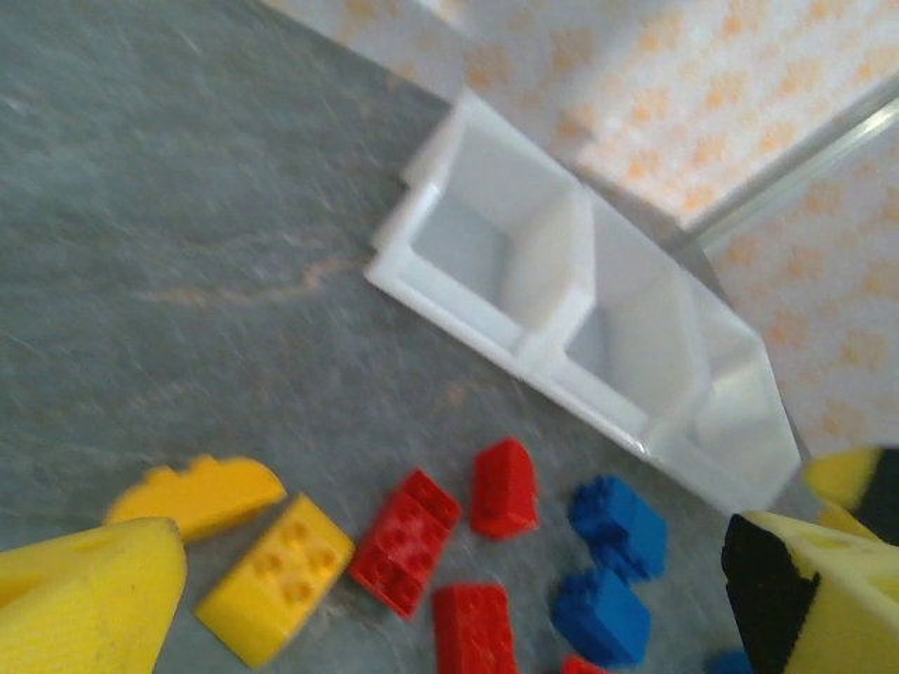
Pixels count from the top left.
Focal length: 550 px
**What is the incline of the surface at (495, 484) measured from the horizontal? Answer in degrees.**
approx. 90 degrees

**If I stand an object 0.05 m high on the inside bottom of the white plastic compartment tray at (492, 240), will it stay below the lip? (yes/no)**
yes

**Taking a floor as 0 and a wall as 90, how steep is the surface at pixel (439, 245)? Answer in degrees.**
approx. 1 degree

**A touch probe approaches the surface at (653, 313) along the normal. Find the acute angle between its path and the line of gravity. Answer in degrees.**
approx. 89 degrees

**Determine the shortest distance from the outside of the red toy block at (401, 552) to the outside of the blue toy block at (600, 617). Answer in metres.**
approx. 0.08 m

